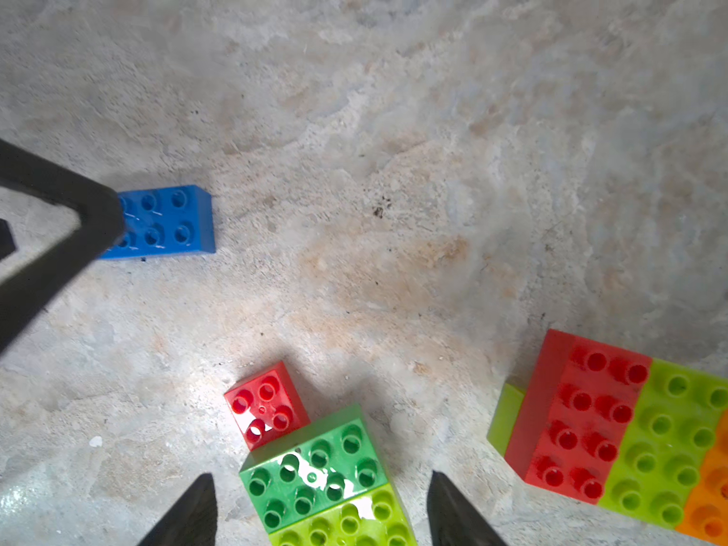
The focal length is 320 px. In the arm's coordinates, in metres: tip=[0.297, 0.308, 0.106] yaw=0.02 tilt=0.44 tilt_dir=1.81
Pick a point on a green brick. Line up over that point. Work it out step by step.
Green brick: pixel (683, 401)
Going straight down, the gripper lands at: (336, 389)
Offset right in the image ≈ 0.143 m
Offset up in the image ≈ 0.013 m (measured in the arm's xy plane; from this camera angle, the point appears below the landing spot)
Image right, in the arm's axes = (cos(yaw), sin(yaw)) = (cos(0.02), sin(0.02)) = (1.000, 0.020)
Image up, in the arm's axes = (-sin(yaw), cos(yaw)) = (-0.020, 1.000)
Move = offset right · image right + offset up · image up = 0.143 · (1.000, 0.020) + 0.013 · (-0.020, 1.000) = (0.143, 0.016) m
Target = tip + move = (0.297, 0.308) + (0.143, 0.016) = (0.440, 0.324) m
Length of the move = √(0.143² + 0.016²) = 0.144 m
Lined up already (within 0.02 m)? 0.144 ≥ 0.02, so no
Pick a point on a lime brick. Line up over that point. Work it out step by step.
Lime brick: pixel (358, 534)
Going straight down, the gripper lands at: (336, 389)
Offset right in the image ≈ 0.013 m
Offset up in the image ≈ -0.052 m
Image right, in the arm's axes = (cos(yaw), sin(yaw)) = (cos(0.02), sin(0.02)) = (1.000, 0.020)
Image up, in the arm's axes = (-sin(yaw), cos(yaw)) = (-0.020, 1.000)
Move = offset right · image right + offset up · image up = 0.013 · (1.000, 0.020) + (-0.052) · (-0.020, 1.000) = (0.014, -0.052) m
Target = tip + move = (0.297, 0.308) + (0.014, -0.052) = (0.311, 0.256) m
Length of the move = √(0.014² + (-0.052)²) = 0.054 m
Lined up already (within 0.02 m)? 0.054 ≥ 0.02, so no
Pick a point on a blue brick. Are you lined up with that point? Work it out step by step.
Blue brick: pixel (167, 216)
Going straight down, the gripper lands at: (336, 389)
Offset right in the image ≈ -0.086 m
Offset up in the image ≈ 0.089 m
Image right, in the arm's axes = (cos(yaw), sin(yaw)) = (cos(0.02), sin(0.02)) = (1.000, 0.020)
Image up, in the arm's axes = (-sin(yaw), cos(yaw)) = (-0.020, 1.000)
Move = offset right · image right + offset up · image up = -0.086 · (1.000, 0.020) + 0.089 · (-0.020, 1.000) = (-0.088, 0.087) m
Target = tip + move = (0.297, 0.308) + (-0.088, 0.087) = (0.209, 0.395) m
Length of the move = √((-0.088)² + 0.087²) = 0.124 m
Lined up (within 0.02 m)? 0.124 ≥ 0.02, so no
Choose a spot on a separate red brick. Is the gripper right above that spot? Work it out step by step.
Separate red brick: pixel (587, 380)
Going straight down, the gripper lands at: (336, 389)
Offset right in the image ≈ 0.108 m
Offset up in the image ≈ 0.019 m
Image right, in the arm's axes = (cos(yaw), sin(yaw)) = (cos(0.02), sin(0.02)) = (1.000, 0.020)
Image up, in the arm's axes = (-sin(yaw), cos(yaw)) = (-0.020, 1.000)
Move = offset right · image right + offset up · image up = 0.108 · (1.000, 0.020) + 0.019 · (-0.020, 1.000) = (0.108, 0.021) m
Target = tip + move = (0.297, 0.308) + (0.108, 0.021) = (0.405, 0.329) m
Length of the move = √(0.108² + 0.021²) = 0.110 m
Lined up (within 0.02 m)? 0.110 ≥ 0.02, so no
